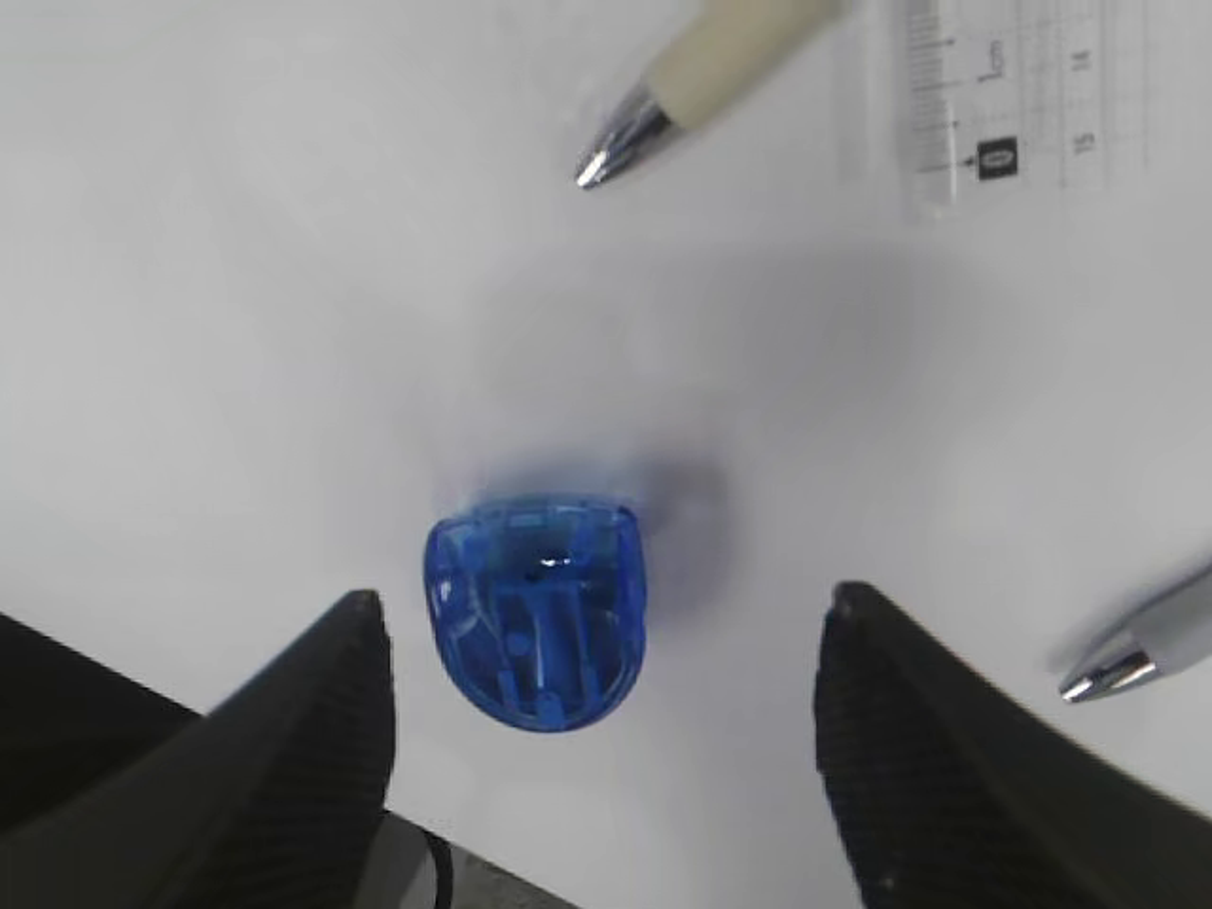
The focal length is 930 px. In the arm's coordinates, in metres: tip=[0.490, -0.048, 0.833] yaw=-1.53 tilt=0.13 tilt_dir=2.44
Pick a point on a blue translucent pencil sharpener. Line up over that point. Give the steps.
Blue translucent pencil sharpener: pixel (536, 595)
Going straight down, the gripper lands at: (619, 431)
Gap right in the image ≈ -0.013 m
Gap up in the image ≈ -0.022 m
Image right, in the arm's axes = (cos(yaw), sin(yaw)) = (cos(-1.53), sin(-1.53)) = (0.041, -0.999)
Image up, in the arm's axes = (-sin(yaw), cos(yaw)) = (0.999, 0.041)
Move = gap right · image right + gap up · image up = -0.013 · (0.041, -0.999) + (-0.022) · (0.999, 0.041) = (-0.023, 0.012) m
Target = tip + move = (0.490, -0.048) + (-0.023, 0.012) = (0.467, -0.036) m
Distance to move = √((-0.023)² + 0.012²) = 0.026 m
Lined up to begin with (within 0.02 m)? 0.026 ≥ 0.02, so no
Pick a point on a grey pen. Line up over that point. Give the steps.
Grey pen: pixel (1163, 639)
Going straight down, the gripper lands at: (619, 431)
Gap right in the image ≈ 0.095 m
Gap up in the image ≈ -0.031 m
Image right, in the arm's axes = (cos(yaw), sin(yaw)) = (cos(-1.53), sin(-1.53)) = (0.041, -0.999)
Image up, in the arm's axes = (-sin(yaw), cos(yaw)) = (0.999, 0.041)
Move = gap right · image right + gap up · image up = 0.095 · (0.041, -0.999) + (-0.031) · (0.999, 0.041) = (-0.027, -0.096) m
Target = tip + move = (0.490, -0.048) + (-0.027, -0.096) = (0.463, -0.144) m
Distance to move = √((-0.027)² + (-0.096)²) = 0.100 m
Lined up to begin with (within 0.02 m)? 0.100 ≥ 0.02, so no
